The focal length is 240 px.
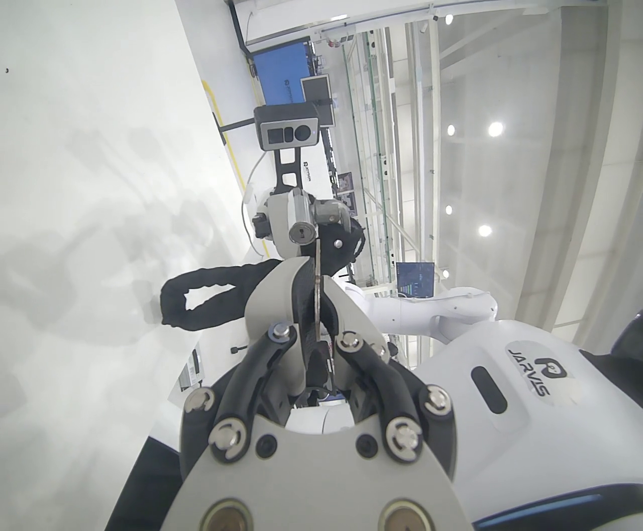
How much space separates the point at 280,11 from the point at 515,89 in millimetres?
3260

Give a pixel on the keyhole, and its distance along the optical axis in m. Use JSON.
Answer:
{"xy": [301, 232], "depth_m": 0.166}

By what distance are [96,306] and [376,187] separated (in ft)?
17.43

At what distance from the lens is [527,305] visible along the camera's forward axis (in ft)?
12.27

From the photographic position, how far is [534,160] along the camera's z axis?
3.06 metres

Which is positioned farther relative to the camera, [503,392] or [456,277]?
[456,277]

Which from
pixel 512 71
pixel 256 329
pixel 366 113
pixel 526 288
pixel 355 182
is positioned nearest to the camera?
pixel 256 329

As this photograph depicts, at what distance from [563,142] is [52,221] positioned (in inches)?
176.84

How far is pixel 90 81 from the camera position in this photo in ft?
0.79

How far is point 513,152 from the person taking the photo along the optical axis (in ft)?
10.62

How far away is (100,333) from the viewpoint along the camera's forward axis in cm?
21.4

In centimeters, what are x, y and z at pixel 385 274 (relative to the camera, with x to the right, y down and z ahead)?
(165.8, 3.2, 556.4)

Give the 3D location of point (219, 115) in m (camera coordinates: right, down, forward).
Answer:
(-0.929, -1.546, 2.301)

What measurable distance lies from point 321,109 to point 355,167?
10.108 feet

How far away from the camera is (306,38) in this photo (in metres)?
3.03

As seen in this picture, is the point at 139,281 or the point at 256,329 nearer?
the point at 256,329

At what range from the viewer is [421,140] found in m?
3.97

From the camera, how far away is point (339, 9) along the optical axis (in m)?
2.75
